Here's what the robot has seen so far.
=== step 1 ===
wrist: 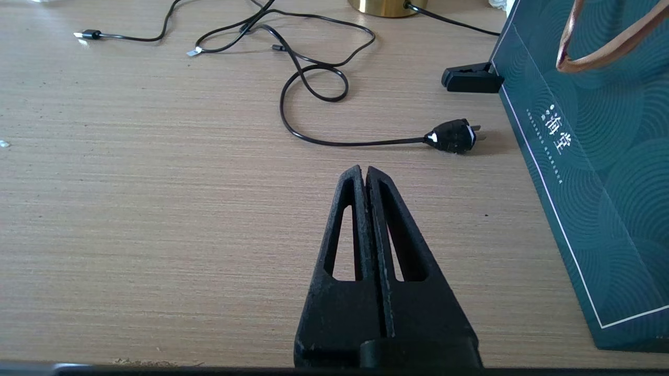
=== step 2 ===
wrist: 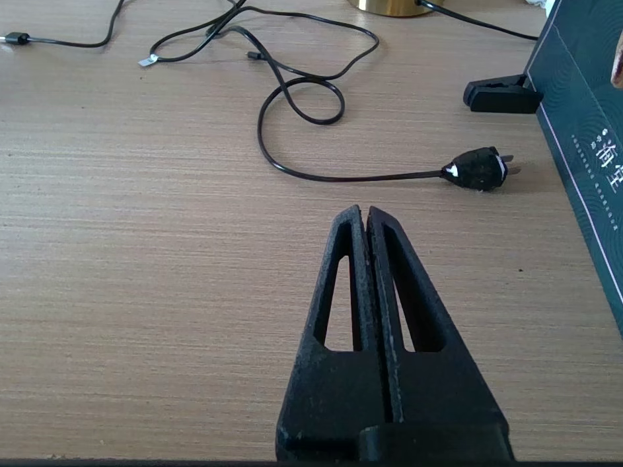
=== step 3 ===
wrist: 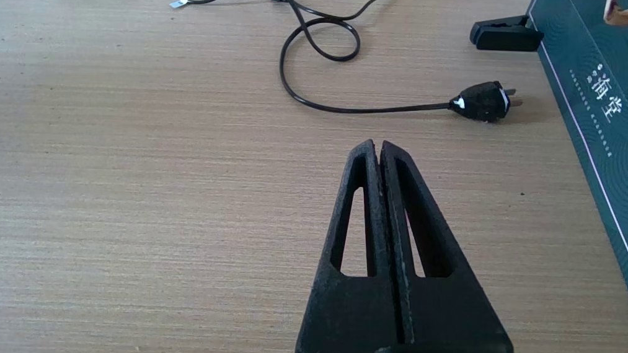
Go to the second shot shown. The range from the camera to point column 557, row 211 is 33.1 cm.
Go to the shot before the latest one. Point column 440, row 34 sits 47.8 cm from the camera.
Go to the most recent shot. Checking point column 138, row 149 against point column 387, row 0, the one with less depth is point column 138, row 149.
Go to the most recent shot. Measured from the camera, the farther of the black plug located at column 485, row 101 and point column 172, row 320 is the black plug located at column 485, row 101.
